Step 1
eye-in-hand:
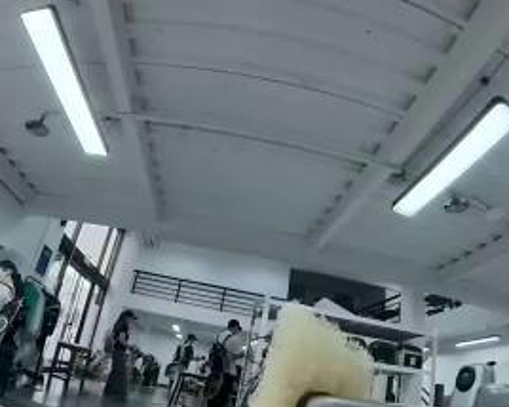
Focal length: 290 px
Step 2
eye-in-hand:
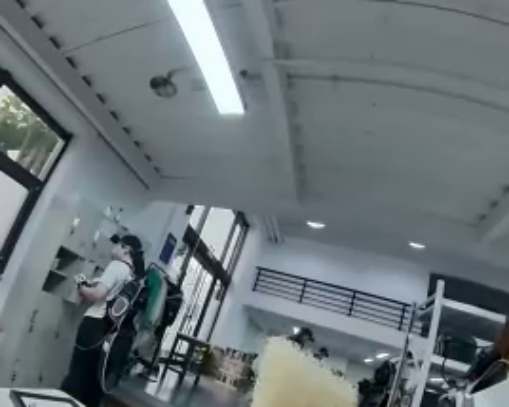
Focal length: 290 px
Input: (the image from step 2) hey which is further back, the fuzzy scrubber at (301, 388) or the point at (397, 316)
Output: point at (397, 316)
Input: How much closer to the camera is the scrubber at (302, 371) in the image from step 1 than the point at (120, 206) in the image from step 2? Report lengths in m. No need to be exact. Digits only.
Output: 3.1
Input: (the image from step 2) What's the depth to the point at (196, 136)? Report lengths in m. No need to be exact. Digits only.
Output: 3.0
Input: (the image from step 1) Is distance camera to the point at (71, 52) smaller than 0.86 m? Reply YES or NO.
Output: NO
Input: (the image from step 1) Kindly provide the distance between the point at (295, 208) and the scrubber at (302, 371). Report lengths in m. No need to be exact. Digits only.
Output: 3.1
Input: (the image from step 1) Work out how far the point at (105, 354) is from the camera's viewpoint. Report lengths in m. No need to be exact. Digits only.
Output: 3.5
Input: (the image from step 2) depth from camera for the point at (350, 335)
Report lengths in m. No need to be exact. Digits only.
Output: 3.5
